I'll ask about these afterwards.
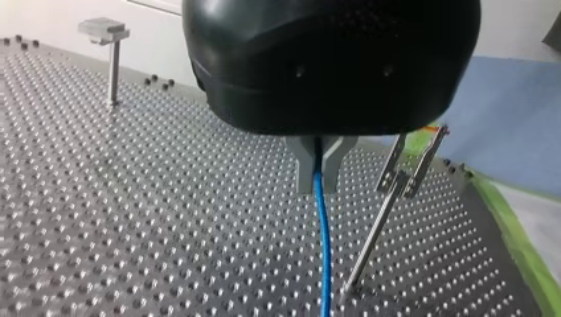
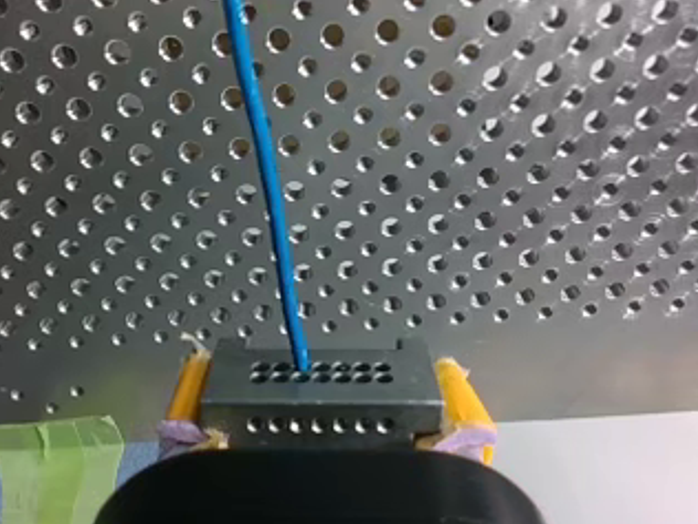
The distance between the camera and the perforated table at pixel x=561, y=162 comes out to 10.8 inches.
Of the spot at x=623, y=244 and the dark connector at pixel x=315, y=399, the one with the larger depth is the spot at x=623, y=244.
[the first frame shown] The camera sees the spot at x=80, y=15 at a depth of 42.2 inches.
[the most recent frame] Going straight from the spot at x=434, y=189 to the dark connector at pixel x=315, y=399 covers 7.2 inches.
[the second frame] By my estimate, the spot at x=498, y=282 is 12.0 inches from the camera.
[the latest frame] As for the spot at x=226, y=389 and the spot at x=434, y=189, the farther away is the spot at x=434, y=189.
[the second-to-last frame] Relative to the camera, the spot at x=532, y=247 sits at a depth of 20.3 inches.
